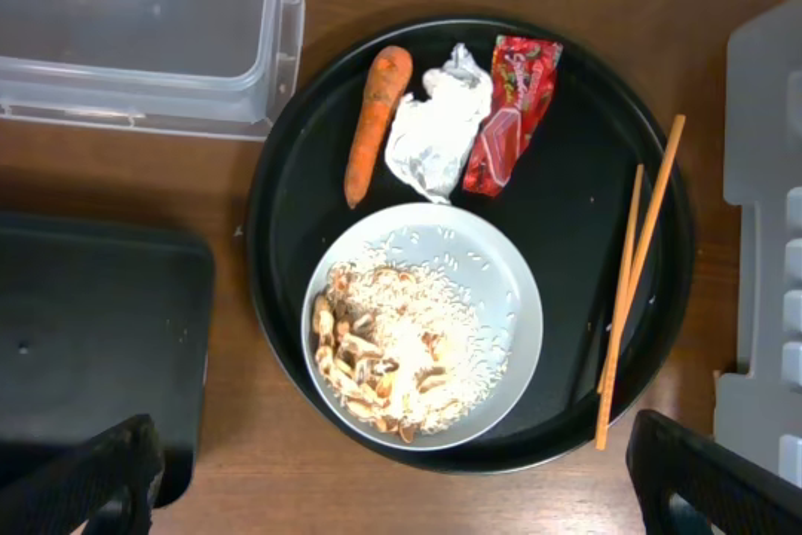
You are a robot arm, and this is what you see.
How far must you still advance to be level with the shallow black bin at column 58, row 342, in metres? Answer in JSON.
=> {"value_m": 0.219}
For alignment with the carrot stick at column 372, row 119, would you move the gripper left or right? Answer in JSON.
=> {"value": "left"}
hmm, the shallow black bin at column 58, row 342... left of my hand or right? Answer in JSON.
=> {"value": "left"}
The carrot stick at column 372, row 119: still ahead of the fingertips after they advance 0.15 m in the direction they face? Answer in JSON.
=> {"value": true}
